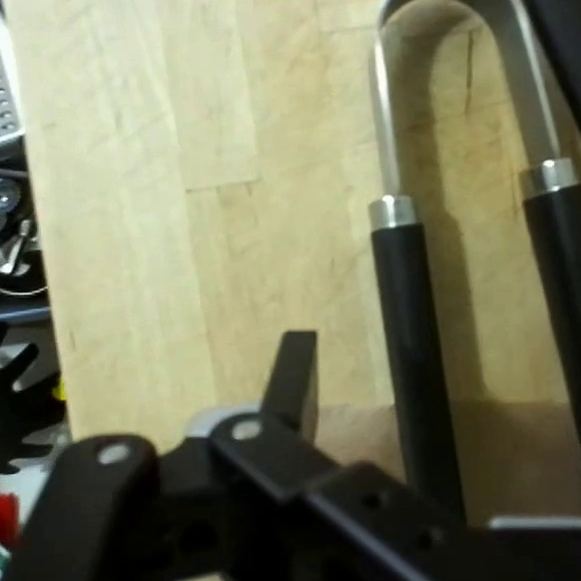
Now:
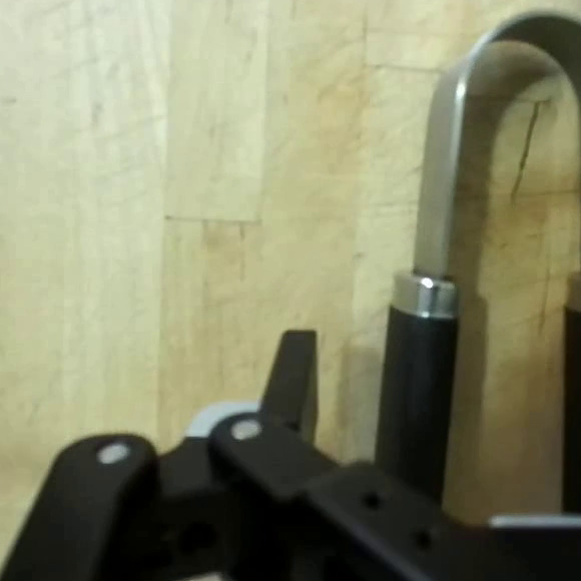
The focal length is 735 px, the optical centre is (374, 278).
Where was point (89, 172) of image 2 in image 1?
[121, 167]
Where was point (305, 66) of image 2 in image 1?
[272, 46]
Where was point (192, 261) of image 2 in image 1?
[215, 222]
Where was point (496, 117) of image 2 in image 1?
[435, 51]
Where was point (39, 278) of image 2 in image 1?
[98, 260]
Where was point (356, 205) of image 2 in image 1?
[337, 148]
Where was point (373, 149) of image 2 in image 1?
[341, 100]
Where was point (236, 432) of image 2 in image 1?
on the gripper
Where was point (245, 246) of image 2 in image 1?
[255, 201]
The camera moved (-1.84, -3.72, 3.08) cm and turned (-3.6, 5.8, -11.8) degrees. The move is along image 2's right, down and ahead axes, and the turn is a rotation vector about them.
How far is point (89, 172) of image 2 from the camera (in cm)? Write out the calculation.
Same point in image 1: (121, 167)
Lens distortion: small
Corrected for the turn = (121, 167) rotated by (3.6, -5.8, 11.8) degrees = (66, 54)
Shift in y = 54 − 172 = -118 px
Pixels from centre = 54 − 278 = -224 px
Depth = (focal length × move down − pixels from centre × move ahead) / shift = (735 × (-3.72) − (-224) × 3.08) / (-118) = (-2734.2 − (-689.92)) / (-118) = -2044.28 / (-118) = 17.3 cm
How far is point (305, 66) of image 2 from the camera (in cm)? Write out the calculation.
Same point in image 1: (272, 46)
Lens distortion: small
Corrected for the turn = (272, 46) rotated by (3.6, -5.8, 11.8) degrees = (249, -34)
Shift in y = -34 − 66 = -100 px
Pixels from centre = -34 − 278 = -312 px
Depth = (focal length × move down − pixels from centre × move ahead) / shift = (735 × (-3.72) − (-312) × 3.08) / (-100) = (-2734.2 − (-960.96)) / (-100) = -1773.24 / (-100) = 17.7 cm
